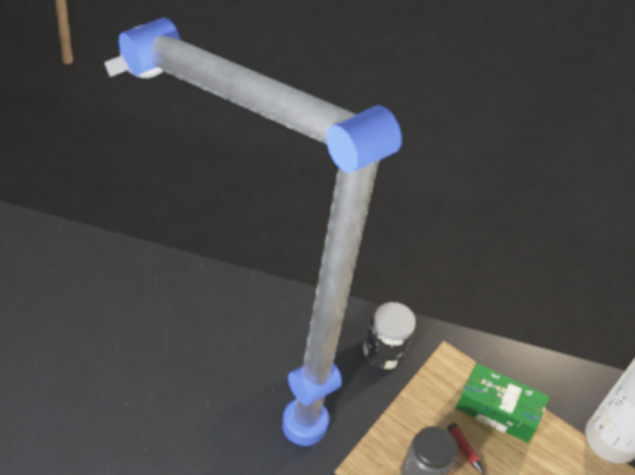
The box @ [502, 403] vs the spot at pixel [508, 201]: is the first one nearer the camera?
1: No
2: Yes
2: Yes
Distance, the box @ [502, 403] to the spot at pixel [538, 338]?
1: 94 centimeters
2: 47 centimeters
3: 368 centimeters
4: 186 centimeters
1: 94 centimeters
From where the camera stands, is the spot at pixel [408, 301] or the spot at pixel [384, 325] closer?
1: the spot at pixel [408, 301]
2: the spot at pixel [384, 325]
2: the spot at pixel [384, 325]
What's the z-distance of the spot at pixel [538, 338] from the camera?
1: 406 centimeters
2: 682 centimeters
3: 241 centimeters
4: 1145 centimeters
3: 241 centimeters
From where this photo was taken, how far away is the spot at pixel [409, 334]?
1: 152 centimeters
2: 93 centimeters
1: 152 centimeters
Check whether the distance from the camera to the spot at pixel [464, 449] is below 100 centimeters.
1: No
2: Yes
1: No
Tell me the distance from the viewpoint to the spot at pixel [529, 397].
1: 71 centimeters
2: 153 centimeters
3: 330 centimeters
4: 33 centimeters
2: 153 centimeters
